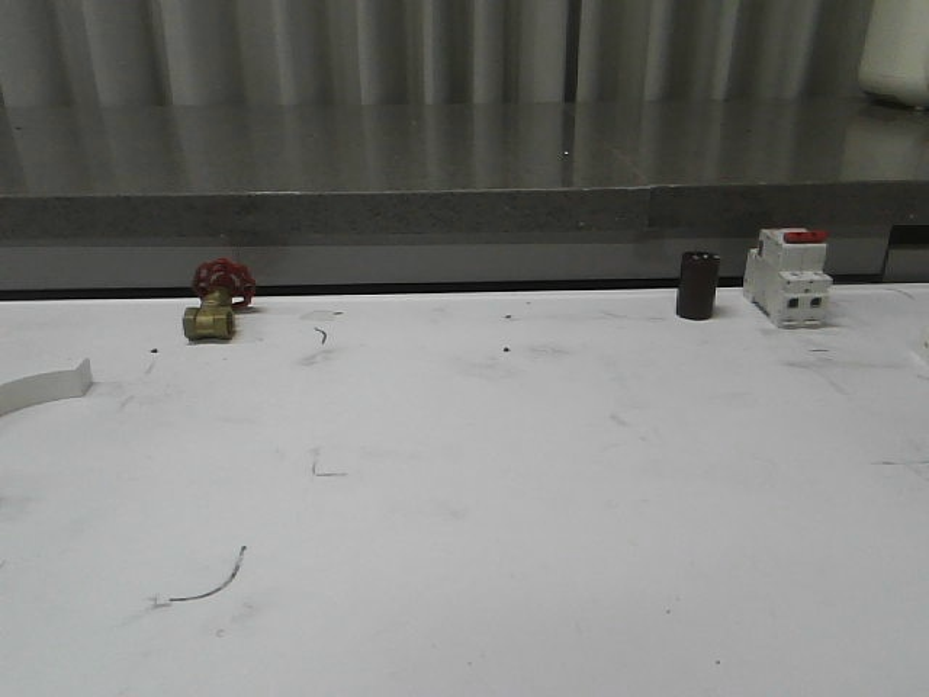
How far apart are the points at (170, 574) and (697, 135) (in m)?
1.204
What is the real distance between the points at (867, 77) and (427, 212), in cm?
83.5
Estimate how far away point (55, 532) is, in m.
0.362
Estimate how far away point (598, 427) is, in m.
0.445
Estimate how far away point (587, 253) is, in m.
0.656
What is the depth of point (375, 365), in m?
0.533
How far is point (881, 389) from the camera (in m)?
0.484
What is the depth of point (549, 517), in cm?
36.7
